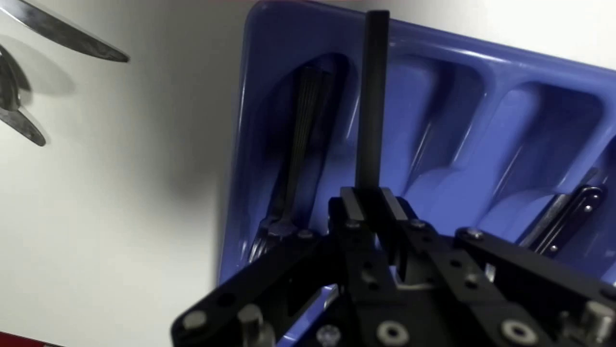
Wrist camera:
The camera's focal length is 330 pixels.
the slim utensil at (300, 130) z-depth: 9.5 inches
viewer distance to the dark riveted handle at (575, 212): 10.6 inches
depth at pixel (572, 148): 8.6 inches
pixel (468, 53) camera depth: 6.9 inches
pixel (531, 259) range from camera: 4.2 inches
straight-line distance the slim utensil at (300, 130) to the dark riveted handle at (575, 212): 9.2 inches
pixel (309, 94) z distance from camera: 9.0 inches
